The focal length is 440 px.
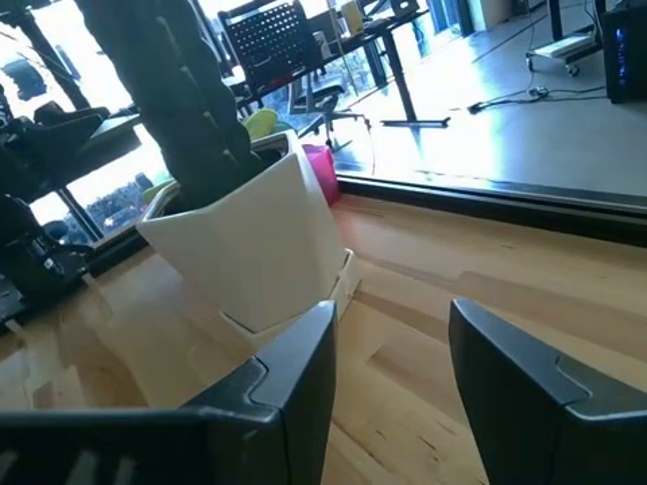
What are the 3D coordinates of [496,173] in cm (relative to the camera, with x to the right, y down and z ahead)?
(91.6, -36.6, 224.0)

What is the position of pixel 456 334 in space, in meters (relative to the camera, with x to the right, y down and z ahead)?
(0.030, 0.021, 0.097)

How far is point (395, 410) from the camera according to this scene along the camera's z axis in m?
0.263

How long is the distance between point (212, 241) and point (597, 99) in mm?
2934

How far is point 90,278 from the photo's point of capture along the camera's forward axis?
669 mm

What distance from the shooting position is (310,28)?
8.477ft

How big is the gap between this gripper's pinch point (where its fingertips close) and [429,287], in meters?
0.249

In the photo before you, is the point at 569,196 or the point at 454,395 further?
the point at 569,196

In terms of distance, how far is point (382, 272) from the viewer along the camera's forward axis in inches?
15.43

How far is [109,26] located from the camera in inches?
10.91

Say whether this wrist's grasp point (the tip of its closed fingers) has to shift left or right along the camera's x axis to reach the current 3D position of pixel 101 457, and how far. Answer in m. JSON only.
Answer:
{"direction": "left", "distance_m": 0.037}

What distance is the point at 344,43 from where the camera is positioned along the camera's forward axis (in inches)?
116.66

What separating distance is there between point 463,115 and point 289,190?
3139 millimetres

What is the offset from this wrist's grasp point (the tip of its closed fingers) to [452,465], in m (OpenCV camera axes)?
(0.048, 0.097, 0.113)

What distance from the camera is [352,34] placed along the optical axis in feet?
9.854

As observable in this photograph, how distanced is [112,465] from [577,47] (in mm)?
3901

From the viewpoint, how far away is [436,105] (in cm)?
344.0

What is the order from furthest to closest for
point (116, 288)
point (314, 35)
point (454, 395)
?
point (314, 35) > point (116, 288) > point (454, 395)

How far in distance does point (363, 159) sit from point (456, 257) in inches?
112.38

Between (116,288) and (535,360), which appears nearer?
(535,360)

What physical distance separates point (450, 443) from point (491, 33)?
17.776 feet

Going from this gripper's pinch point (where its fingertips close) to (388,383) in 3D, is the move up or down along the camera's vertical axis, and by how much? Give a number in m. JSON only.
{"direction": "down", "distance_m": 0.073}

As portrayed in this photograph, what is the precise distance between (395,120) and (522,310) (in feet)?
11.284

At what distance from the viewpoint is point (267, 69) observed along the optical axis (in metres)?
2.489

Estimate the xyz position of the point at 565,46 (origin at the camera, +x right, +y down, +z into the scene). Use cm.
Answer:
(181.2, -146.9, 312.6)

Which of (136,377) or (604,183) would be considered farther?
(604,183)

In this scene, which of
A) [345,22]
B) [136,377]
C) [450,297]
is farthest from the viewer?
[345,22]
